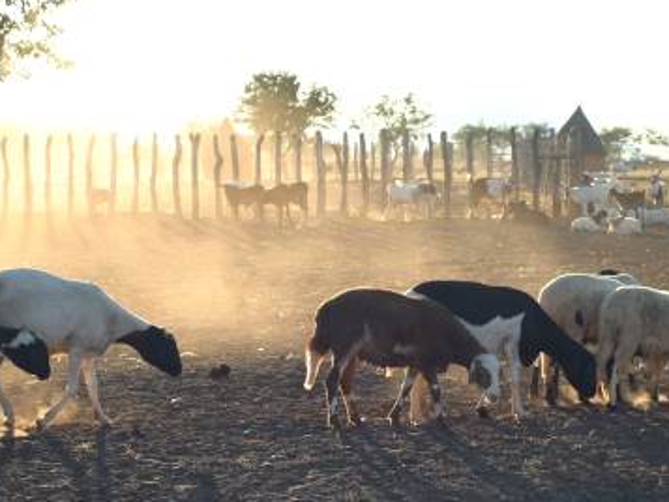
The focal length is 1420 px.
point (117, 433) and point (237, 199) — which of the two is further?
point (237, 199)

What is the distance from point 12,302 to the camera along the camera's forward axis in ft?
42.2

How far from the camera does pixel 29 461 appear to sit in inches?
423

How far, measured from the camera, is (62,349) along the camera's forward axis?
42.8 ft

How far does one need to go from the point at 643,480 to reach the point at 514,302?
11.6 ft

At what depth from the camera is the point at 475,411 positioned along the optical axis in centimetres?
1301

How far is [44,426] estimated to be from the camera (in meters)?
12.2

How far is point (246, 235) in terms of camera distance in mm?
39490

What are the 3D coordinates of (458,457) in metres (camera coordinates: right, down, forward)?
(0.94, 1.57, 10.76)

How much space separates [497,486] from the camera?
9.77m

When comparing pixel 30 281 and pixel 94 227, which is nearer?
pixel 30 281

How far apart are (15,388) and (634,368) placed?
6493 millimetres

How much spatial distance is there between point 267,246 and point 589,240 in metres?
8.13

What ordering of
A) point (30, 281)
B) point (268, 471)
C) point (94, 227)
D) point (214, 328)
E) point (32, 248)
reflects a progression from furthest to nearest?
point (94, 227) > point (32, 248) > point (214, 328) > point (30, 281) > point (268, 471)

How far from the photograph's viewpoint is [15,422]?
12.7m

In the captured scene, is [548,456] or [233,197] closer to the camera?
[548,456]

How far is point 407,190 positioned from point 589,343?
3601cm

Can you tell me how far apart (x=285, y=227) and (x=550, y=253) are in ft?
42.0

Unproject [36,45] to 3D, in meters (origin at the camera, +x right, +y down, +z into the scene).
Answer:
(-6.73, -4.63, 32.23)

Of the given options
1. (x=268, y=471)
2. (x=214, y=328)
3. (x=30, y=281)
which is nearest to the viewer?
(x=268, y=471)

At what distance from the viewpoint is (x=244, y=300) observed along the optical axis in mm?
23349

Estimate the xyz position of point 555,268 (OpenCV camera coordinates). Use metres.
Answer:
(4.21, 0.34, 26.98)

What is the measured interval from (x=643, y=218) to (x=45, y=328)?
104ft
